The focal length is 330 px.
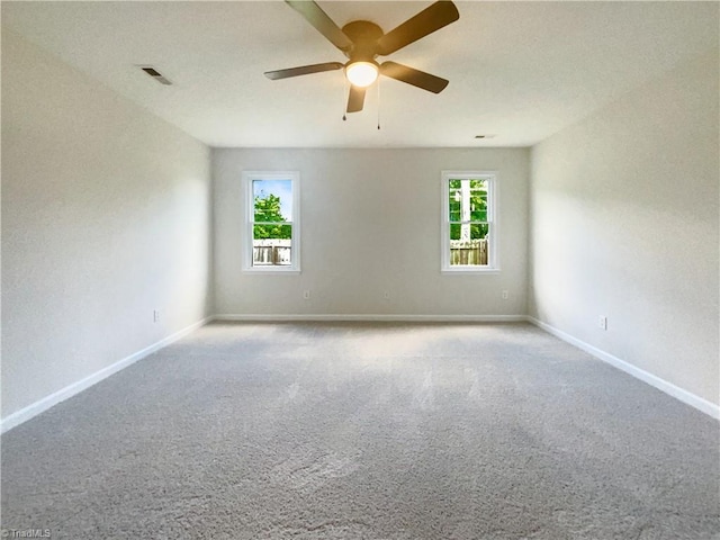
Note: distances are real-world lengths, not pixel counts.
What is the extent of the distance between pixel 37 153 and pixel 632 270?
479 cm

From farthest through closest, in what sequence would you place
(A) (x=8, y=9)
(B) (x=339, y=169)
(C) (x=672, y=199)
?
(B) (x=339, y=169), (C) (x=672, y=199), (A) (x=8, y=9)

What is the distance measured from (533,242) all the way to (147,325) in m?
5.06

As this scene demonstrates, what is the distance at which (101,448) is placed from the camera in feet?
6.08

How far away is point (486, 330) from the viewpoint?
448 cm

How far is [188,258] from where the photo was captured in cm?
428

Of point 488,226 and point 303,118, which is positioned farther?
point 488,226

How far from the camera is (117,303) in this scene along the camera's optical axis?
3.04m

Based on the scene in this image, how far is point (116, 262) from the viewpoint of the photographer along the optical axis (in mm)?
3016

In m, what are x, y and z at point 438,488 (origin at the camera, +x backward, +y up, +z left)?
(-1.54, -1.02, -0.37)

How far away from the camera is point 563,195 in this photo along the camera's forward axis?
4.06 metres

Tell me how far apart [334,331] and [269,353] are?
1.11 metres

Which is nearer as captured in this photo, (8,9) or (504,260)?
(8,9)

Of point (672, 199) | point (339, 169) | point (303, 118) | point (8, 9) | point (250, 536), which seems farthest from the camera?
point (339, 169)

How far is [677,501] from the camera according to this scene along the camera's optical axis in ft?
4.79

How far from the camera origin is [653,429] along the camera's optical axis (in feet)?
6.73

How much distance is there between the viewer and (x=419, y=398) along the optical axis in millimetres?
2461

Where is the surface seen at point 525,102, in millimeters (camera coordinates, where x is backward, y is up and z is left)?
(-3256, 1650, -1639)

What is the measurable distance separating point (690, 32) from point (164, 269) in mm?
4891

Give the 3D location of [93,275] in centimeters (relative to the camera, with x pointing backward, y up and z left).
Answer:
(-276, -4, 223)

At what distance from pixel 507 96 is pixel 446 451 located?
121 inches

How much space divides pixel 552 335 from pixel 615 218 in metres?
1.69

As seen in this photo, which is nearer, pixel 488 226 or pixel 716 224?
pixel 716 224
